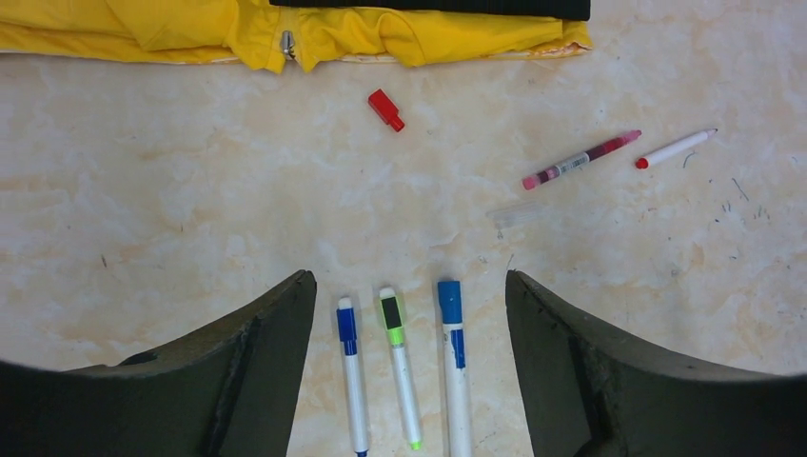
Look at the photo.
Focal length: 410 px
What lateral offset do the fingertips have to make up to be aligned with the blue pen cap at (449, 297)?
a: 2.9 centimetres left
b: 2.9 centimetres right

b

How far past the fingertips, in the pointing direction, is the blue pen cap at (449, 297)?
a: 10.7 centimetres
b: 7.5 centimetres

b

